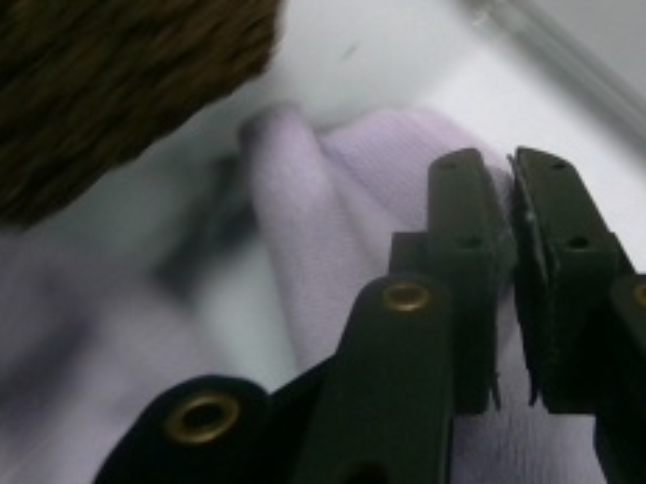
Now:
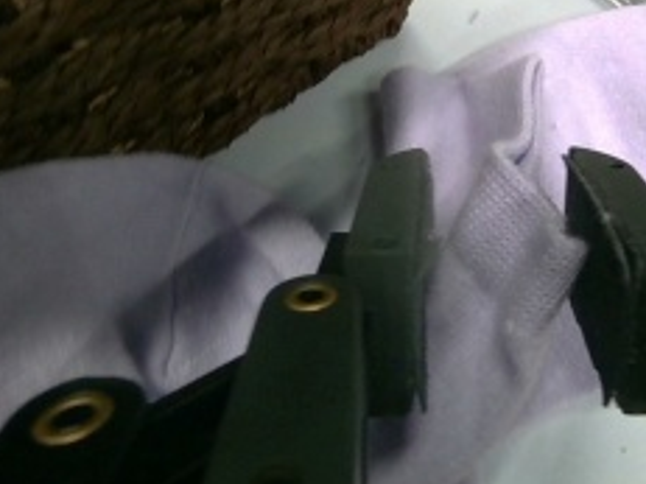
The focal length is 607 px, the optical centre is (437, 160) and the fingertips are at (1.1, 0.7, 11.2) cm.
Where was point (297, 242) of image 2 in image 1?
[153, 318]
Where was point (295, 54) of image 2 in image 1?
[140, 106]
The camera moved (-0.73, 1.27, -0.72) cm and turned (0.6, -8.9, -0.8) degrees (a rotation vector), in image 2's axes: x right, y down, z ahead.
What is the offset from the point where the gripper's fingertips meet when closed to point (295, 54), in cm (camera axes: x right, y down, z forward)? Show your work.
Match in image 1: (140, 106)
Lens distortion: small
With the camera's turn undone = (140, 106) rotated by (-0.6, 8.9, 0.8) degrees = (250, 112)
Parallax in y = 112 - 54 = 58 px
Pixels from centre = 112 - 160 = -48 px
Depth = (focal length · move down - pixels from centre · move ahead) / parallax = (607 · 1.27 - (-48) · (-0.72)) / 58 = (770.89 - 34.56) / 58 = 736.33 / 58 = 12.7 cm
Right of the camera = (x - centre x) · depth / focal length = (295 - 437) · 12.7 / 607 = -3.0 cm
Down from the camera = (y - centre y) · depth / focal length = (54 - 160) · 12.7 / 607 = -2.2 cm
From the fingertips = (right, down, depth) - fingertips = (-3.0, -2.2, 12.7) - (1.1, 0.7, 11.2) = (-4.1, -2.9, 1.5) cm
Between the fingers? no
